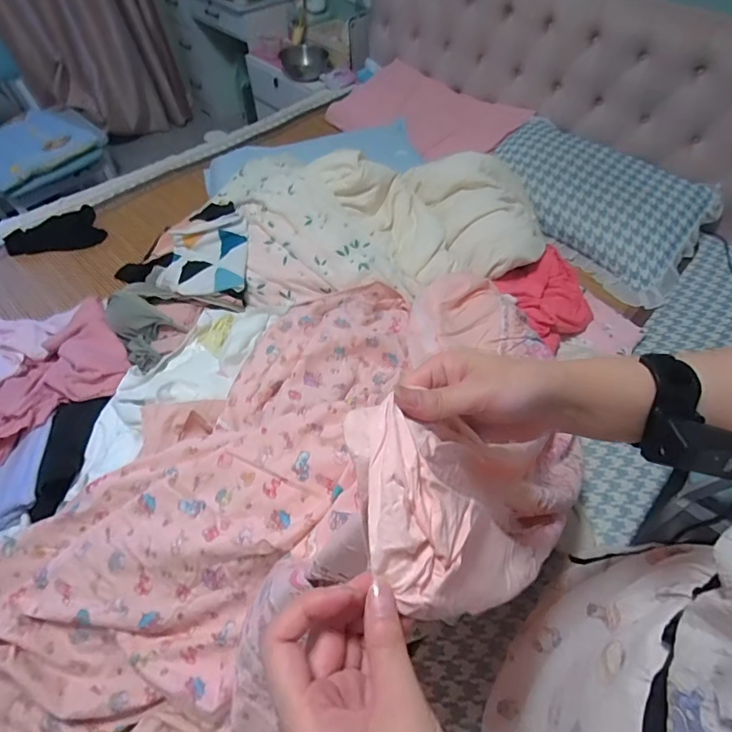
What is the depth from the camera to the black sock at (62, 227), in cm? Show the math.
Edge pixels: (7, 252), (95, 221)
Actual span across the view ≈ 28.2 cm
Span in pixels = √((95 - 7)² + (252 - 221)²) = 93 px
Focal length ≈ 450 px
Depth = focal length × actual span / span in pixels = 450 × 28.2 / 93 = 136.5 cm
